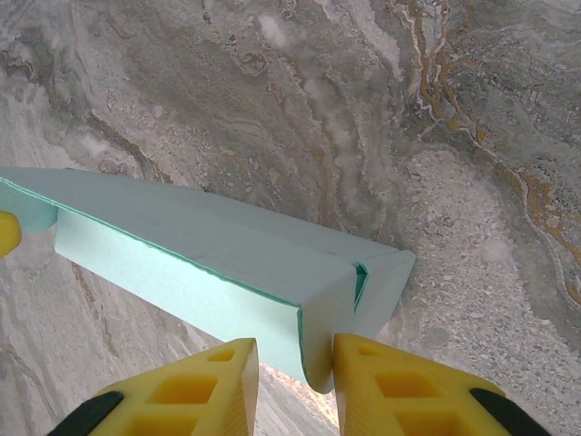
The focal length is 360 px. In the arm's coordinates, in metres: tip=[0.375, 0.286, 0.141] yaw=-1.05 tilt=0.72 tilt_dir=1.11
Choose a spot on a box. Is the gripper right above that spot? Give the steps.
Box: at (210, 246)
Going straight down, the gripper lands at: (309, 345)
Gap right in the image ≈ -0.026 m
Gap up in the image ≈ 0.029 m
Image right, in the arm's axes = (cos(yaw), sin(yaw)) = (cos(-1.05), sin(-1.05)) = (0.498, -0.867)
Image up, in the arm's axes = (-sin(yaw), cos(yaw)) = (0.867, 0.498)
Move = gap right × image right + gap up × image up = -0.026 × (0.498, -0.867) + 0.029 × (0.867, 0.498) = (0.012, 0.037) m
Target = tip + move = (0.375, 0.286) + (0.012, 0.037) = (0.387, 0.323) m
Distance to move = √(0.012² + 0.037²) = 0.039 m
Lined up (within 0.02 m)? 0.039 ≥ 0.02, so no
